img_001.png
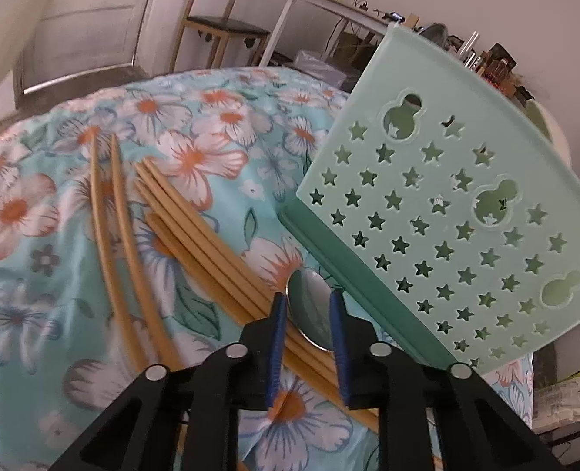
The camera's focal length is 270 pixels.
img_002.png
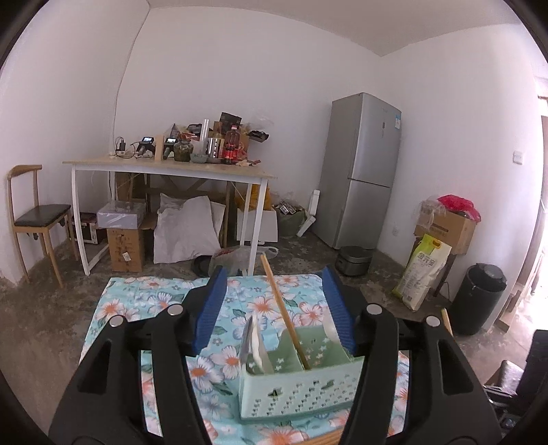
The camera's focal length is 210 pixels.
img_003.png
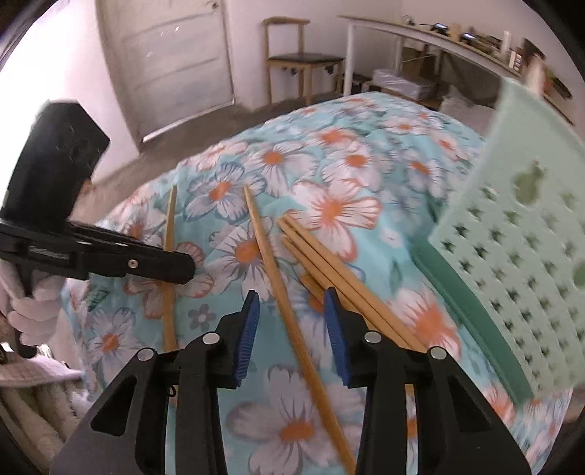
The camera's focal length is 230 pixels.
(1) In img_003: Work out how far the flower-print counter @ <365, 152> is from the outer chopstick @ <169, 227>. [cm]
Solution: 18.2
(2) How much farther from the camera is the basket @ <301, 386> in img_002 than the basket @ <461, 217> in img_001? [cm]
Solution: 5.1
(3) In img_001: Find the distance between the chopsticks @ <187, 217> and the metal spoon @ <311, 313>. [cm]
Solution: 8.5
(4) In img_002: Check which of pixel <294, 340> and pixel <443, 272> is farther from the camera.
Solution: pixel <443, 272>
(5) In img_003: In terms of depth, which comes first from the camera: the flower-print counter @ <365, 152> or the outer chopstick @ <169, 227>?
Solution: outer chopstick
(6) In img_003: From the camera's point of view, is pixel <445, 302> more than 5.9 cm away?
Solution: yep
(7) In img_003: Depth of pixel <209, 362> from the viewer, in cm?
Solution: 6.6
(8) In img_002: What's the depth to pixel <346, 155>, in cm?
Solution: 195.6
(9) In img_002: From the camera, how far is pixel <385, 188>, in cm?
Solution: 201.8
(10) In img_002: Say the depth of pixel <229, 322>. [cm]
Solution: 35.0
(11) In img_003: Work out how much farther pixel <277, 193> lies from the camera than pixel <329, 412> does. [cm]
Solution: 8.8
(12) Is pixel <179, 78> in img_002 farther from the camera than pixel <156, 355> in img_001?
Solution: yep
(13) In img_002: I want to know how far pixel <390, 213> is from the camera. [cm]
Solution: 211.5
